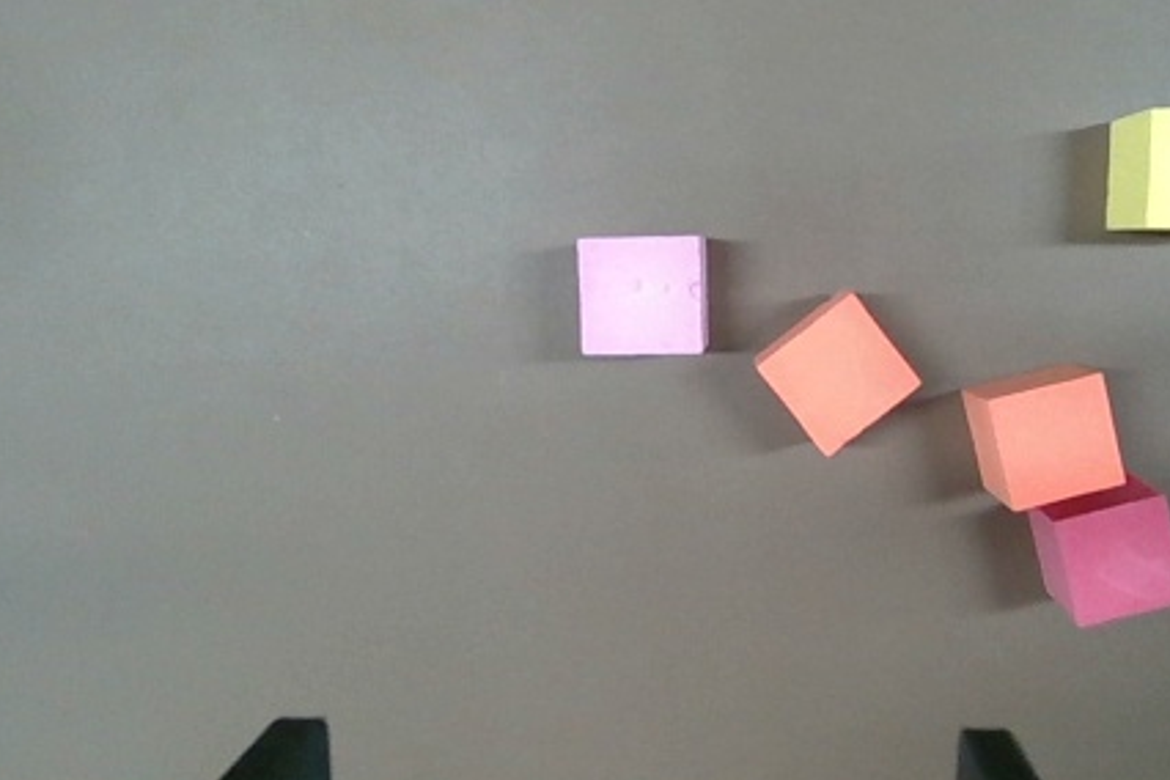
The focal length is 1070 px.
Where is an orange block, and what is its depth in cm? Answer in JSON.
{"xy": [833, 369], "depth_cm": 54.1}
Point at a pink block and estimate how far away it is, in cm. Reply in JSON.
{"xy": [1108, 547], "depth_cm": 55.1}
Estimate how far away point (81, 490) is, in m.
0.620
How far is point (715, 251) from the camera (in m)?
0.597
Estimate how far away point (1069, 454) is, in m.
0.544
